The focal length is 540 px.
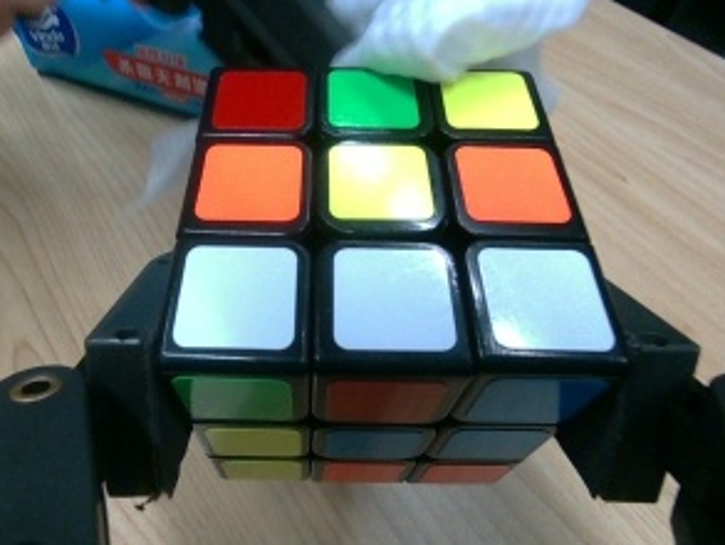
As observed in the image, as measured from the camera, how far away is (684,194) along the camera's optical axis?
0.29 metres

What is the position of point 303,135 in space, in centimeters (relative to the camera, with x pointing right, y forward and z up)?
(-0.8, 7.4, 1.9)

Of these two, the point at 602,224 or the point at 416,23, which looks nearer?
the point at 416,23

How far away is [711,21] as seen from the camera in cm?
162.4

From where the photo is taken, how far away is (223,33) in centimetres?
9.8

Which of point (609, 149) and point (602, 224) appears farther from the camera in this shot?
point (609, 149)

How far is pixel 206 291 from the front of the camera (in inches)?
2.32

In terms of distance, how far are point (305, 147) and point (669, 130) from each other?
0.32m

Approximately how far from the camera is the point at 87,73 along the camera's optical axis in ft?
0.82

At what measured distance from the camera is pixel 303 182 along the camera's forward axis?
0.07 metres

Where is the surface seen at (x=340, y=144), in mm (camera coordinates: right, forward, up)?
(-3, 74, 18)

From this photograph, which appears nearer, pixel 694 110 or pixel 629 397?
pixel 629 397

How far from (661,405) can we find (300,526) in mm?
116

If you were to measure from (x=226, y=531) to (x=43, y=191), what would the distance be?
161mm

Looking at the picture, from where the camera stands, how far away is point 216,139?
0.07 metres

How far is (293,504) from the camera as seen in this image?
0.16 meters

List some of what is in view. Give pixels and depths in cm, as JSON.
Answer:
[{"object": "puzzle cube", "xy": [377, 291], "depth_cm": 6.0}]
